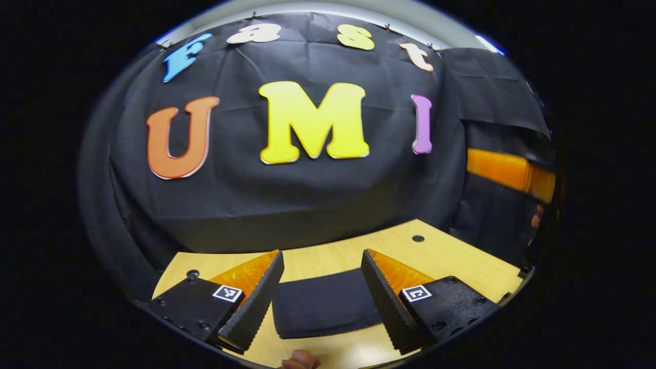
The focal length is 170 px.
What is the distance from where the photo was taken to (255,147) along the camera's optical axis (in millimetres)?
398

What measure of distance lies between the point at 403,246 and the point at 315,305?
14.30 inches

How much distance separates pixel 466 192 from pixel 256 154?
3.395 feet

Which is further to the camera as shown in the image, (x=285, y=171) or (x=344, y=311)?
(x=285, y=171)

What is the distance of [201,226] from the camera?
394 mm

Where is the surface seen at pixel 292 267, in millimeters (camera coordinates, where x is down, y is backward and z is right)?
(276, -436, -105)

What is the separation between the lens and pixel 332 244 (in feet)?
1.831

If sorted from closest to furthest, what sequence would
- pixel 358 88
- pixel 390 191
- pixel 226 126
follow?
pixel 226 126 → pixel 358 88 → pixel 390 191

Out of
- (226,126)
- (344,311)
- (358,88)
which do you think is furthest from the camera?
(358,88)

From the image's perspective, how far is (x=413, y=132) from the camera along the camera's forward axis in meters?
0.530

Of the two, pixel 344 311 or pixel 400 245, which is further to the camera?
pixel 400 245

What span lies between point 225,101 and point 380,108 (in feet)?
1.577

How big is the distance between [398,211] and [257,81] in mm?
717

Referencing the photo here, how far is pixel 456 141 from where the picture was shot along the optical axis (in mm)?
636

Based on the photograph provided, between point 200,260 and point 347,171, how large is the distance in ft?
2.064

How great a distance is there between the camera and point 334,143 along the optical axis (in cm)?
45.3

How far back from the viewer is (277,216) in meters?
0.461

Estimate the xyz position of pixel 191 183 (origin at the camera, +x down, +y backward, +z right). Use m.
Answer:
(-0.015, -0.361, -0.395)

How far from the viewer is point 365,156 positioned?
0.491m

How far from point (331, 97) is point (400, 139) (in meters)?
0.288

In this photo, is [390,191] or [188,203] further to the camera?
[390,191]

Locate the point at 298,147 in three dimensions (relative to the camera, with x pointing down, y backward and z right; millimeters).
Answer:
(-123, -430, -77)

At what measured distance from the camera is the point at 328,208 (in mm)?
503
